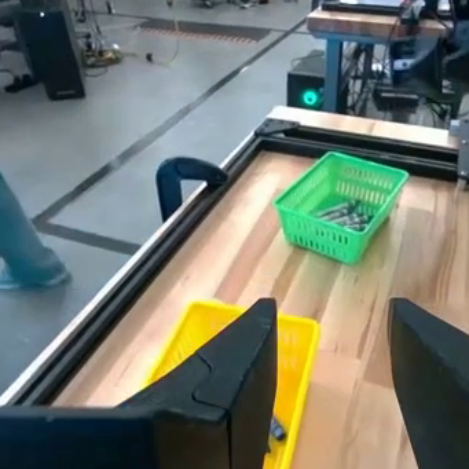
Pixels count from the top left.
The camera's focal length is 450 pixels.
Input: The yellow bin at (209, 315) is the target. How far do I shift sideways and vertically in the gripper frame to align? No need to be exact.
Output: It's 3 in to the left and 5 in down in the gripper's frame.
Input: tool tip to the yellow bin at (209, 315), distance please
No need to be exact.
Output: I estimate 11 in.
